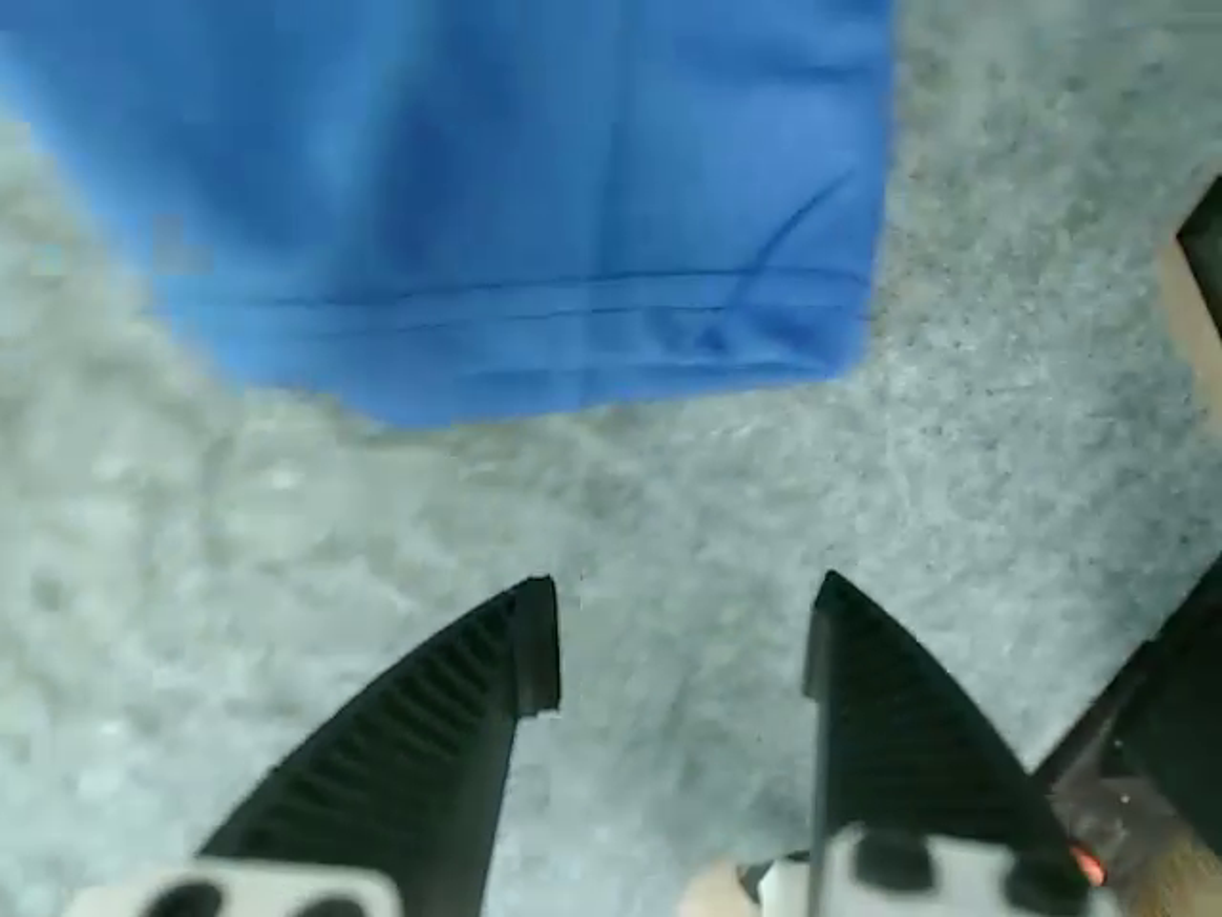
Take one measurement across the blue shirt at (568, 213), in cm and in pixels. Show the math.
Real span ≈ 15.5 cm
Edges: (98, 213), (883, 213)
Span in the image = 883 − 98 = 785 px
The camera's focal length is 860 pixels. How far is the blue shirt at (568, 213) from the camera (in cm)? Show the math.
Distance = focal length × real span / span in the image = 860 × 15.5 / 785 = 17.0 cm
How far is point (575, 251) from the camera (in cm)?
17.2
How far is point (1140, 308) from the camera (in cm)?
17.3
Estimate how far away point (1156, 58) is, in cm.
16.0
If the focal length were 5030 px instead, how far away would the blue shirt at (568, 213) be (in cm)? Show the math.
Distance = focal length × real span / span in the image = 5030 × 15.5 / 785 = 99.3 cm
